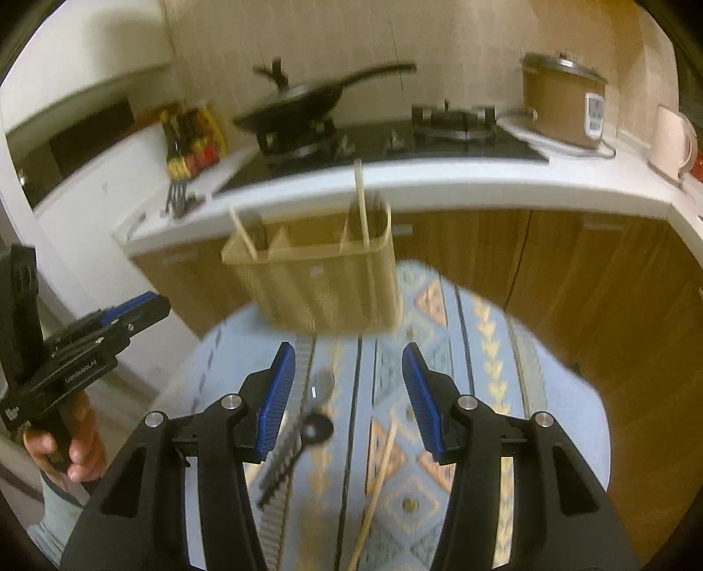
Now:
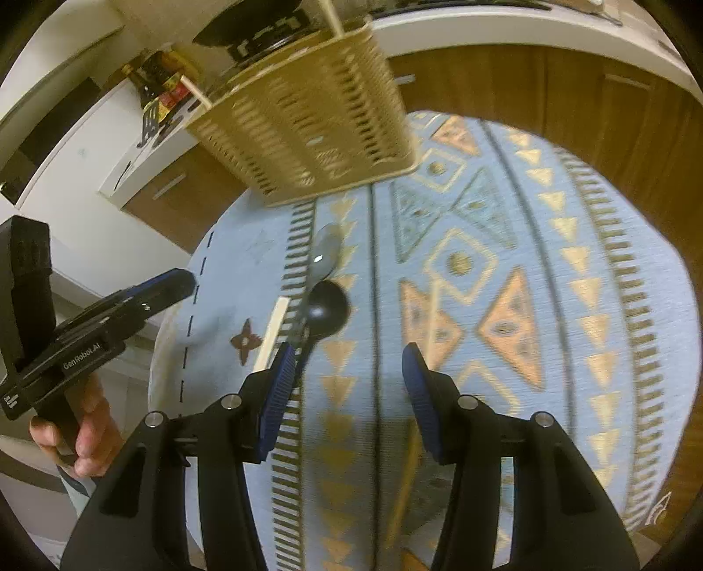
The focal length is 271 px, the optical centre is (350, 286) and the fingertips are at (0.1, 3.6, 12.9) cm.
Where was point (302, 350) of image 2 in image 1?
[295, 453]
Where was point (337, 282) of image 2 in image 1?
[325, 414]
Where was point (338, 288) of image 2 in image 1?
[326, 418]
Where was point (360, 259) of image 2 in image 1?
[345, 398]
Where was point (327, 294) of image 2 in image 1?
[318, 420]
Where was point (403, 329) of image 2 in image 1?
[368, 451]
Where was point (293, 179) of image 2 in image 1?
[301, 321]
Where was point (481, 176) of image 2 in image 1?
[443, 346]
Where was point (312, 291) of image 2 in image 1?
[306, 417]
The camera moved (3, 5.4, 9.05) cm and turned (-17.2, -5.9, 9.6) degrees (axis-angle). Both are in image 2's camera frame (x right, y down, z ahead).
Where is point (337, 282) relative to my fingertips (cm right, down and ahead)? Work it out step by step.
In image 1: (325, 414)
Lens distortion: too large to triangulate
Depth ≈ 20.1 cm
Right of the camera = (x − centre x) × depth ÷ focal length = (337 − 350) × 20.1 ÷ 271 = -1.0 cm
Down from the camera = (y − centre y) × depth ÷ focal length = (282 − 286) × 20.1 ÷ 271 = -0.3 cm
From the fingertips = (right, down, depth) − fingertips = (-1.0, -0.3, 20.1) − (0.1, 3.6, 12.9) = (-1.1, -3.9, 7.2) cm
Between the fingers? no
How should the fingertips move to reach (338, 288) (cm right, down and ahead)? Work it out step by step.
In image 1: (326, 418)
Lens distortion: too large to triangulate
Depth ≈ 19.9 cm
Right of the camera = (x − centre x) × depth ÷ focal length = (338 − 350) × 19.9 ÷ 271 = -0.9 cm
Down from the camera = (y − centre y) × depth ÷ focal length = (288 − 286) × 19.9 ÷ 271 = 0.1 cm
From the fingertips = (right, down, depth) − fingertips = (-0.9, 0.1, 19.9) − (0.1, 3.6, 12.9) = (-1.0, -3.5, 7.0) cm
Between the fingers? no
